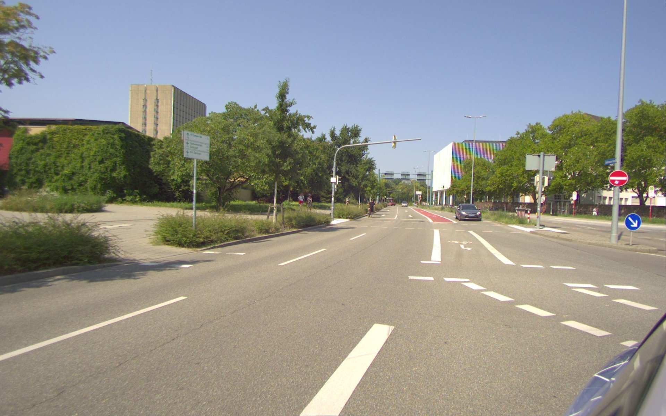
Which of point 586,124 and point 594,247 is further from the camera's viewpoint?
point 586,124

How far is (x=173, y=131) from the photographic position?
22.8 m

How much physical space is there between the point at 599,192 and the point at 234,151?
79163 mm

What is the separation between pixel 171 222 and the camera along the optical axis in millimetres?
10385

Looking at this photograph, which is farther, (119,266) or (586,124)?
(586,124)

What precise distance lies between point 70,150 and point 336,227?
23022 millimetres

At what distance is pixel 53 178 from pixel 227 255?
25.7 m

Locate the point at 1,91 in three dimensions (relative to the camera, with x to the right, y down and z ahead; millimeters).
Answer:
(-6050, -2006, 6379)

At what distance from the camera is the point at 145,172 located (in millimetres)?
29118

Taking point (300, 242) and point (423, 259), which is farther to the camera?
point (300, 242)

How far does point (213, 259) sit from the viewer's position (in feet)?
27.9

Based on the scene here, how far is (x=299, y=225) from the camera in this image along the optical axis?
1730 cm

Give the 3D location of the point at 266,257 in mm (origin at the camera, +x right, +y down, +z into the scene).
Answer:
(-1568, 1310, 8728)

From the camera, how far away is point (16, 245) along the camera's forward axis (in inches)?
244

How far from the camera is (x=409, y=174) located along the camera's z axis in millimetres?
70647

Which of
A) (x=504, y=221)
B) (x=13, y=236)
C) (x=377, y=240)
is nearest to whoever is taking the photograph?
(x=13, y=236)

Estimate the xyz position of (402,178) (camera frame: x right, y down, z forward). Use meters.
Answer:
(15.26, -5.12, 70.83)

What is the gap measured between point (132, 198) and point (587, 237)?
29190mm

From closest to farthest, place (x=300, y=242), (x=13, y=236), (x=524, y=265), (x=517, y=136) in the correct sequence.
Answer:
(x=13, y=236)
(x=524, y=265)
(x=300, y=242)
(x=517, y=136)

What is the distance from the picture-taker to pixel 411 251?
1034cm

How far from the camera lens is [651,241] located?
14326mm

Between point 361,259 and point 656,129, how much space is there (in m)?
61.6

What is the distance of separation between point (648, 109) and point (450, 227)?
46426mm
